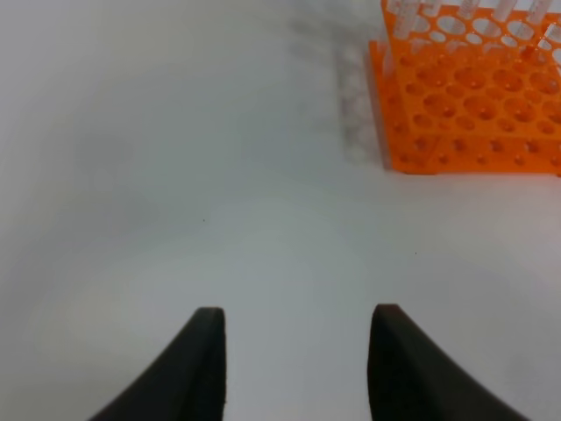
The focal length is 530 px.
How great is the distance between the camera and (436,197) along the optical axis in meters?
0.47

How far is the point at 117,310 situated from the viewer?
372mm

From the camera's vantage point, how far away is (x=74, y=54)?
504mm

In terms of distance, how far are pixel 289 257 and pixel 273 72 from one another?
209mm

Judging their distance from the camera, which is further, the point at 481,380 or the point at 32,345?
the point at 481,380

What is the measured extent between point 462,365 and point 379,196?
15.2 cm

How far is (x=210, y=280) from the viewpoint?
0.39m

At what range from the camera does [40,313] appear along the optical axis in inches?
14.32

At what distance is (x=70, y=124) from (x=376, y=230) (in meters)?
0.27

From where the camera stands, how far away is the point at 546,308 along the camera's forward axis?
16.53 inches

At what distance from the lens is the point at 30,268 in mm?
380

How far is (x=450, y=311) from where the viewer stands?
1.335 feet

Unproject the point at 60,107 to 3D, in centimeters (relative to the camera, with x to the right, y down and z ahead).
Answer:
(-19.6, -9.2, 46.7)

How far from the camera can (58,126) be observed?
1.492 feet

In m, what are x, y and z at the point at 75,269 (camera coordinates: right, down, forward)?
(-0.151, 0.040, 0.385)

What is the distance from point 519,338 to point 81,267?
32.7cm

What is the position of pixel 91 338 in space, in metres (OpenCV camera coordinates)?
(-0.130, 0.084, 0.359)

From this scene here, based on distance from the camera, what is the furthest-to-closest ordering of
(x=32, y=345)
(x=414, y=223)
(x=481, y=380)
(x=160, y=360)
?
(x=414, y=223) → (x=481, y=380) → (x=32, y=345) → (x=160, y=360)

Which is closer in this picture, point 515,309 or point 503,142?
point 515,309

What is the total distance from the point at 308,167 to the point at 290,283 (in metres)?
0.12

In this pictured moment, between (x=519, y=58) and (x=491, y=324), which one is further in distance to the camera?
(x=519, y=58)

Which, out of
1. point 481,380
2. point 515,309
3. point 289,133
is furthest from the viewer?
point 289,133

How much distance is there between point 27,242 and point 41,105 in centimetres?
13.8
